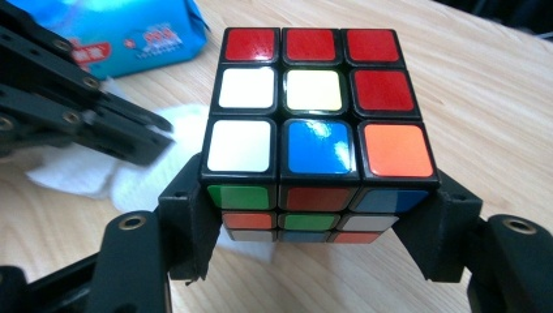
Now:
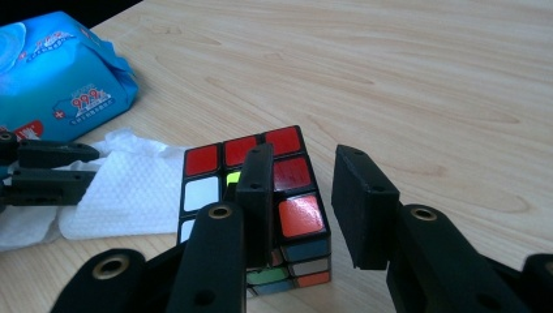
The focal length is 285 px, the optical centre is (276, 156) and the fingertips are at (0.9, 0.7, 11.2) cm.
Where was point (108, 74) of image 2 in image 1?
[186, 19]
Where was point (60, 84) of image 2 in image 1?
[143, 15]
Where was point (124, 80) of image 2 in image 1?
[196, 29]
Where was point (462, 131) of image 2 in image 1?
[530, 173]
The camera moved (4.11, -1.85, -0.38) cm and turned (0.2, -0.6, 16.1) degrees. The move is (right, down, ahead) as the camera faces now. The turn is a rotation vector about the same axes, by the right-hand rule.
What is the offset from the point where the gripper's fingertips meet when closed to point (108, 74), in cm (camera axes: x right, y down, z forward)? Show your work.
Match in image 1: (186, 19)
Lens distortion: small
Without the rotation = (186, 19) rotated by (-0.2, 0.6, -16.1) degrees = (155, 50)
Parallax in x = 155 − 108 = 47 px
Pixels from centre = 155 − 276 = -121 px
Depth = (focal length × move right − pixels from centre × move ahead) ÷ parallax = (285 × 4.11 − (-121) × (-0.38)) ÷ 47 = (1171.35 − 45.98) ÷ 47 = 1125.37 ÷ 47 = 23.9 cm
Right of the camera = (x − centre x) × depth ÷ focal length = (108 − 276) × 23.9 ÷ 285 = -14.1 cm
Down from the camera = (y − centre y) × depth ÷ focal length = (74 − 156) × 23.9 ÷ 285 = -6.9 cm
Offset = (right, down, depth) − fingertips = (-14.1, -6.9, 23.9) − (0.9, 0.7, 11.2) = (-15.0, -7.6, 12.7) cm
If I closed now, would that point be between the fingertips? no
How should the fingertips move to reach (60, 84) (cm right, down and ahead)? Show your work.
Match in image 1: (143, 15)
Lens distortion: small
Without the rotation = (143, 15) rotated by (-0.2, 0.6, -16.1) degrees = (113, 59)
Parallax in x = 113 − 60 = 53 px
Pixels from centre = 113 − 276 = -163 px
Depth = (focal length × move right − pixels from centre × move ahead) ÷ parallax = (285 × 4.11 − (-163) × (-0.38)) ÷ 53 = (1171.35 − 61.94) ÷ 53 = 1109.41 ÷ 53 = 20.9 cm
Right of the camera ≈ -16.0 cm
Down from the camera ≈ -5.4 cm
Offset = (right, down, depth) − fingertips = (-16.0, -5.4, 20.9) − (0.9, 0.7, 11.2) = (-16.9, -6.1, 9.7) cm
If I closed now, would that point be between the fingertips? no
